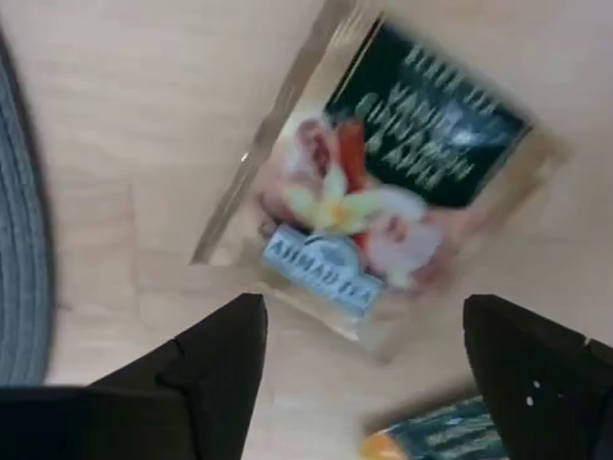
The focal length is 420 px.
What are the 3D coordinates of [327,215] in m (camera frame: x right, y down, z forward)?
(0.006, -0.004, 0.113)

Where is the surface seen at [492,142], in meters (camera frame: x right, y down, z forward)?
(0.046, -0.022, 0.100)

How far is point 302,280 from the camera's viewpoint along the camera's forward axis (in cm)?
12.2

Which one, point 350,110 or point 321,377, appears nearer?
point 350,110

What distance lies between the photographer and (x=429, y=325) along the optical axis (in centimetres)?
12.2

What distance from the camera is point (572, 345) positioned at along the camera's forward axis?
0.229ft

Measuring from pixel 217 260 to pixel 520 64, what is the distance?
94mm

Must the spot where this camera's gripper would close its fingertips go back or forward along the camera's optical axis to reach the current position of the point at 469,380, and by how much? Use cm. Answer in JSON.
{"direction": "forward", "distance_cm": 2.0}

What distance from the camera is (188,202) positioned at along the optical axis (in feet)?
0.385

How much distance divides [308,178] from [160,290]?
0.060 m

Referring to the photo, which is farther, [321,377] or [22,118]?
[321,377]

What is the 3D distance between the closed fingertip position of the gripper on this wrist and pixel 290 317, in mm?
29

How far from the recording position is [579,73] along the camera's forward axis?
9.1 cm

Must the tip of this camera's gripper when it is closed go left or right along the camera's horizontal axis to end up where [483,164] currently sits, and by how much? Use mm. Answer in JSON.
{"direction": "right", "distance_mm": 29}

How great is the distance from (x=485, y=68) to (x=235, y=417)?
0.093 meters

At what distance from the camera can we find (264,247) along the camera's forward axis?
11.9 cm

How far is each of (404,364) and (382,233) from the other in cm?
4.6

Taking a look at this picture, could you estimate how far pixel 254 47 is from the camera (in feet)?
0.326

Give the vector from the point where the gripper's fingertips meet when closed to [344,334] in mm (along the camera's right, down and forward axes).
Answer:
(-4, 13, 19)

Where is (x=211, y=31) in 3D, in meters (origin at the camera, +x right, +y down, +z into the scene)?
(-0.023, -0.047, 0.099)

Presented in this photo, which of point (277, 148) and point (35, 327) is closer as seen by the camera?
point (277, 148)

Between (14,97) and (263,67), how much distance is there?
0.222 ft

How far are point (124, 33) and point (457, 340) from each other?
124 mm

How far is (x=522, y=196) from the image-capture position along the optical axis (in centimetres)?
10.4

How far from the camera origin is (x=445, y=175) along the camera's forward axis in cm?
10.5
